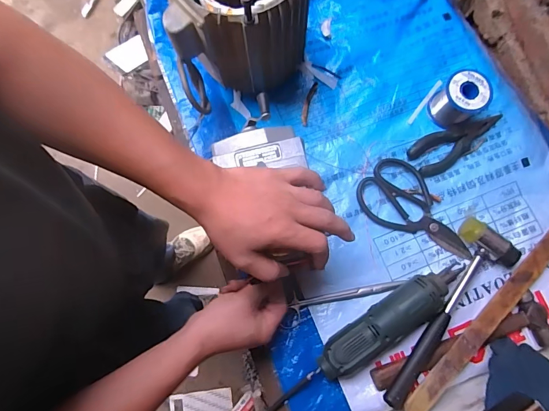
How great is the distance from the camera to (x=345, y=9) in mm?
586

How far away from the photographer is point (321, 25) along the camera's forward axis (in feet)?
1.925

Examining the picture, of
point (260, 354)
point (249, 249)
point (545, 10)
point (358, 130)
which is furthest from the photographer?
point (545, 10)

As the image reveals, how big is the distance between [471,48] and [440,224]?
0.293m

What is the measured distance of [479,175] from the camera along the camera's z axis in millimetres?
536

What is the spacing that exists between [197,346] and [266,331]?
0.077 metres

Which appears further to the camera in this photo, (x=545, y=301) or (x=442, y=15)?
(x=442, y=15)

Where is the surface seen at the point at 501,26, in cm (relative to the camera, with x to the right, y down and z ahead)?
(43.1, -33.9, 70.6)

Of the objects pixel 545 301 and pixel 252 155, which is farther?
pixel 545 301

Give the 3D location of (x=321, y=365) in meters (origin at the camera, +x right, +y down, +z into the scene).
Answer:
(0.057, 0.194, 0.453)

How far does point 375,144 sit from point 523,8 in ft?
1.266

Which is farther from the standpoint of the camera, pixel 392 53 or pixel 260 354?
pixel 392 53

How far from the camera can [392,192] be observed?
53.6 centimetres

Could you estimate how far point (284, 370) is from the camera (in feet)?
1.564

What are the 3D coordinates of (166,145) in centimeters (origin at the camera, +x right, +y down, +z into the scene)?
(-9.7, -5.4, 33.5)

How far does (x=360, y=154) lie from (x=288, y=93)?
5.63 inches

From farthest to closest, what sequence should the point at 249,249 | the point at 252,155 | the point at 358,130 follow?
the point at 358,130 > the point at 252,155 > the point at 249,249

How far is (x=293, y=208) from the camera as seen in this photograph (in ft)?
1.189

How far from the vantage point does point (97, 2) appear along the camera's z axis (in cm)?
154.9

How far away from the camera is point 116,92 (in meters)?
0.317

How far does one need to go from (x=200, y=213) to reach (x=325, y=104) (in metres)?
0.308

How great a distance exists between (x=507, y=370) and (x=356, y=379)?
0.173 m

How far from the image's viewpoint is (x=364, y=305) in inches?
19.71
